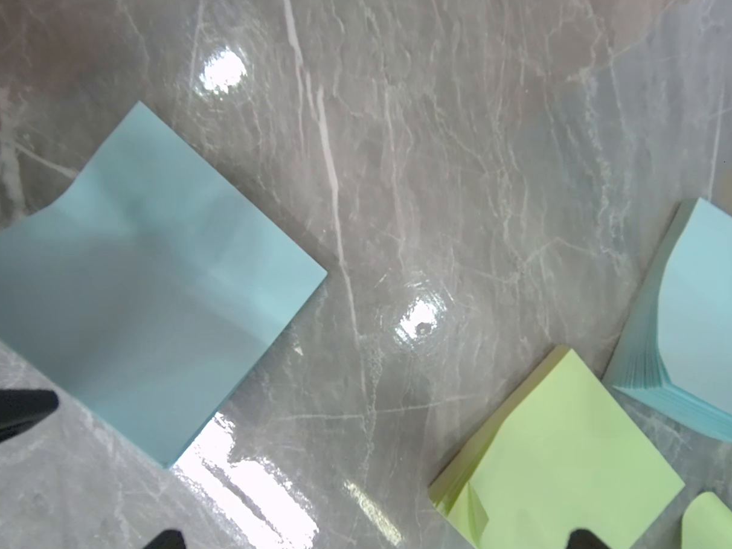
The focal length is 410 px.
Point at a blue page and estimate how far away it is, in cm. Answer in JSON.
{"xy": [201, 274], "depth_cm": 13.9}
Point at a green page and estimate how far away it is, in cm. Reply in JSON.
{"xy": [563, 468], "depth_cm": 15.7}
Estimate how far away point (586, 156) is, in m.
0.158
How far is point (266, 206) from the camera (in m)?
0.145
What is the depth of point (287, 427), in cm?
15.2
